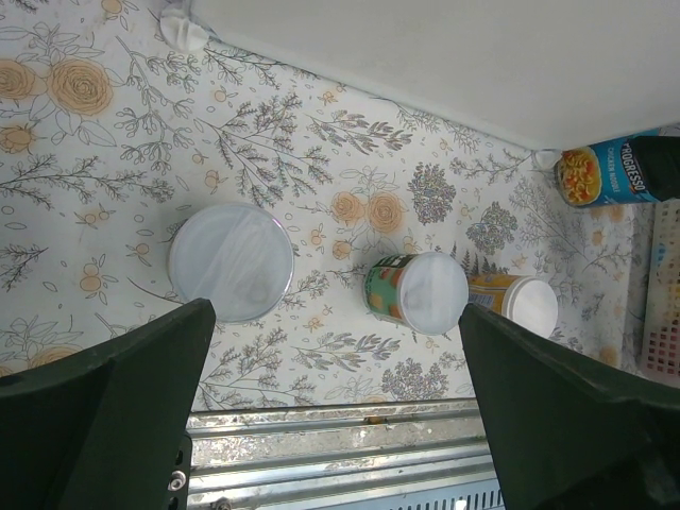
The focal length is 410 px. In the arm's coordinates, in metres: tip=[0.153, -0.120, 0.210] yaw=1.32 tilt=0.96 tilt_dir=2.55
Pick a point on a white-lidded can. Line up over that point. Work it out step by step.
White-lidded can: at (230, 257)
Where the gripper would land: (252, 291)
Error right in the picture: about -0.015 m
Error up in the picture: about 0.021 m
Picture right, in the arm's axes = (cos(yaw), sin(yaw)) = (cos(1.32), sin(1.32)) = (0.248, 0.969)
Picture up, in the arm's axes = (-sin(yaw), cos(yaw)) = (-0.969, 0.248)
Move = error right * picture right + error up * picture up = -0.015 * (0.248, 0.969) + 0.021 * (-0.969, 0.248) = (-0.024, -0.009) m
New position = tip + move = (0.153, -0.120) + (-0.024, -0.009) = (0.129, -0.129) m
Length of the move = sqrt((-0.024)^2 + (-0.009)^2) = 0.026 m
Lined up before the move (within 0.02 m)? 0.026 >= 0.02, so no
